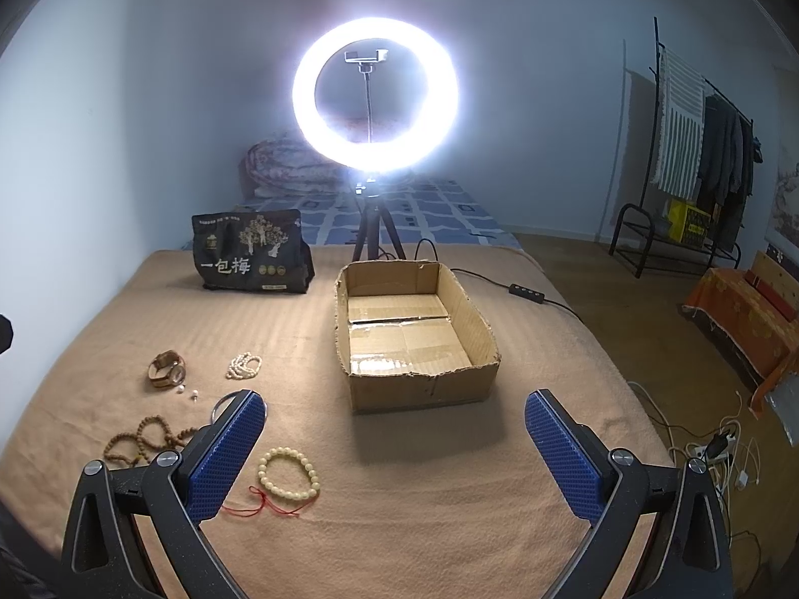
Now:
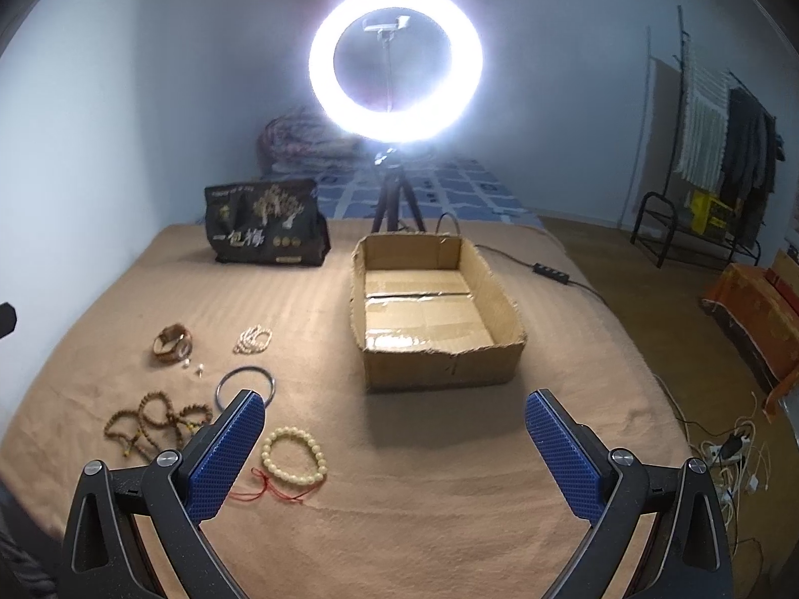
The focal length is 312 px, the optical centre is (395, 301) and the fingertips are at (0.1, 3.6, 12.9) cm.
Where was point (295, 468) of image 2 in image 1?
[290, 485]
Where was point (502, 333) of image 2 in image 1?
[478, 354]
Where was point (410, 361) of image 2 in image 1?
[392, 384]
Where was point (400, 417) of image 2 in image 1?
[385, 435]
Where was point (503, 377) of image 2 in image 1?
[479, 396]
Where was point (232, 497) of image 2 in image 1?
[231, 513]
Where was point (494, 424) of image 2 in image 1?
[473, 439]
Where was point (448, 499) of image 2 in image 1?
[433, 508]
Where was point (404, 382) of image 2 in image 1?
[387, 403]
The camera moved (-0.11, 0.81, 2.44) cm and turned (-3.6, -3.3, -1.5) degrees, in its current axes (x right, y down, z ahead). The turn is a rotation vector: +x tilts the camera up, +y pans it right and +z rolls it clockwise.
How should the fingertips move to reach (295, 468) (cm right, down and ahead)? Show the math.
Same point in image 1: (290, 485)
Lens distortion: too large to triangulate
Estimated depth: about 23.7 cm
Right of the camera: about -8.8 cm
Down from the camera: about 14.8 cm
From the fingertips = (right, down, depth) - fingertips = (-8.8, 14.8, 23.7) - (0.1, 3.6, 12.9) = (-8.9, 11.2, 10.8) cm
Between the fingers? no
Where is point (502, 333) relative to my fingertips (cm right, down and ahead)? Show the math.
Same point in image 1: (478, 354)
Lens distortion: small
Without the rotation = (478, 354) rotated by (3.6, 3.3, 1.5) degrees = (496, 337)
Parallax in x = 496 - 502 = -6 px, too small to triangulate
Estimated depth: about 34.7 cm
Right of the camera: about 12.5 cm
Down from the camera: about 3.8 cm
From the fingertips = (right, down, depth) - fingertips = (12.5, 3.8, 34.7) - (0.1, 3.6, 12.9) = (12.4, 0.2, 21.8) cm
Between the fingers? no
